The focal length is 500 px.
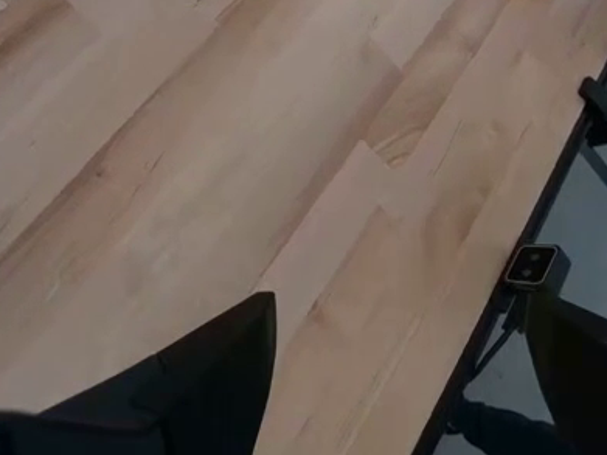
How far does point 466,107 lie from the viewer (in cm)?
47.2

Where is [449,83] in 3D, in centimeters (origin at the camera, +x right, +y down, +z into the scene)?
(13.9, -13.7, 46.5)

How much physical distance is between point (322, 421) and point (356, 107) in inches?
10.03

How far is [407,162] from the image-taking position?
0.439 meters

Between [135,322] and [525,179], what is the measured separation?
1.273ft

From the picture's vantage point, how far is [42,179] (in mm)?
328

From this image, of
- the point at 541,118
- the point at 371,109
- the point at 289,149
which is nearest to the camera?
the point at 289,149

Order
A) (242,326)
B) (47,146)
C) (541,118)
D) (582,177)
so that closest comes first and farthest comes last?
1. (242,326)
2. (47,146)
3. (541,118)
4. (582,177)

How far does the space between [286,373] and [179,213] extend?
141 millimetres

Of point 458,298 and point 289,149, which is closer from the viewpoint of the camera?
point 289,149

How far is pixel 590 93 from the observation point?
53.8 cm

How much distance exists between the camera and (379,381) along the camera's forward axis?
41.2 cm

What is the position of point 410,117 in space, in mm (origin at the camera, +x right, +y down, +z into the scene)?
(97, -99, 445)

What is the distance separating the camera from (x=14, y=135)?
1.062 feet

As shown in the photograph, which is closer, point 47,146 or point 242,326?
point 242,326

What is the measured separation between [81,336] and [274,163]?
17.5cm

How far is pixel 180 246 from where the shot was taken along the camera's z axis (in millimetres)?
357

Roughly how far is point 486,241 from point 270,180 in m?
0.223

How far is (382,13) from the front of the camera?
17.33 inches

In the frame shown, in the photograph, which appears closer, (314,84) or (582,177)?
(314,84)

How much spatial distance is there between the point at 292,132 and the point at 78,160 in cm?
15.0

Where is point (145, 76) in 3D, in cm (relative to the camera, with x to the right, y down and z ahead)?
(-10.6, -10.3, 35.7)

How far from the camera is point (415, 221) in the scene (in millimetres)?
438
